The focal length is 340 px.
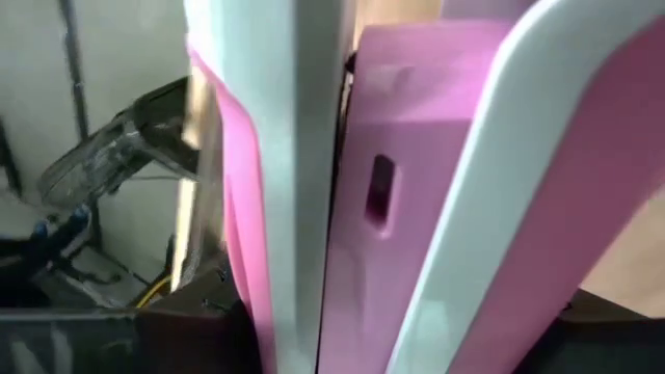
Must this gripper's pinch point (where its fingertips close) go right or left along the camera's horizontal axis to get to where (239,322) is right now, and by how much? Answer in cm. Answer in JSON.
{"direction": "left", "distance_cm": 2.6}

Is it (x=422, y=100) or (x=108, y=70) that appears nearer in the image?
(x=422, y=100)

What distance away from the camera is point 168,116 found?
23.1cm

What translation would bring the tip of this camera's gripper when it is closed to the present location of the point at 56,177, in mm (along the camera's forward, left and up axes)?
(1053, 983, 63)

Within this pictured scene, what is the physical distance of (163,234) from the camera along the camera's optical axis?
2.04 meters

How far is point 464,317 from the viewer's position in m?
0.06

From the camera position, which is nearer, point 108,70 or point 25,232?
point 108,70

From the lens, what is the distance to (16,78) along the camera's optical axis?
183.6 centimetres

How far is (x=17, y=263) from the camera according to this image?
222.9 centimetres

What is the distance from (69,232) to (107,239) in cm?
26.2

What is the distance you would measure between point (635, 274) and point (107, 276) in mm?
3371

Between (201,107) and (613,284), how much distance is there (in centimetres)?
26.9

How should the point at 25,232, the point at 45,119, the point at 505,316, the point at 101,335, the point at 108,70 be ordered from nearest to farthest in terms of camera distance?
the point at 101,335
the point at 505,316
the point at 108,70
the point at 45,119
the point at 25,232

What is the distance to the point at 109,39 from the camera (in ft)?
4.58

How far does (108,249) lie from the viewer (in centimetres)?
250.7

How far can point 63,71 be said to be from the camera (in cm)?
163.9

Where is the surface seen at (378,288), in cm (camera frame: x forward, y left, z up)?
(5.7, -0.7, -1.7)

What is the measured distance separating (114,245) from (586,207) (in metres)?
2.90

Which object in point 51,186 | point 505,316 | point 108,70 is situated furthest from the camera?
point 108,70

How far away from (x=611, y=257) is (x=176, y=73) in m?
1.49

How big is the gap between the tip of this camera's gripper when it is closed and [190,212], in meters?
0.21

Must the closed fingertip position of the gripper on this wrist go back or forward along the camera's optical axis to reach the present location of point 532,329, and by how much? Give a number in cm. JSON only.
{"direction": "back", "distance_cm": 5.1}

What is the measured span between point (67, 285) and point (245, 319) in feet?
11.62

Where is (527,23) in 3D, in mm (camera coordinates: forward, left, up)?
(37, -21, 18)

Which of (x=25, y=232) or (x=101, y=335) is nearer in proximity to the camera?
(x=101, y=335)

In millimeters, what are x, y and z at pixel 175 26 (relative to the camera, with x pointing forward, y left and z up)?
(1225, 587, 600)

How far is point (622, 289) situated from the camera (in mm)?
187
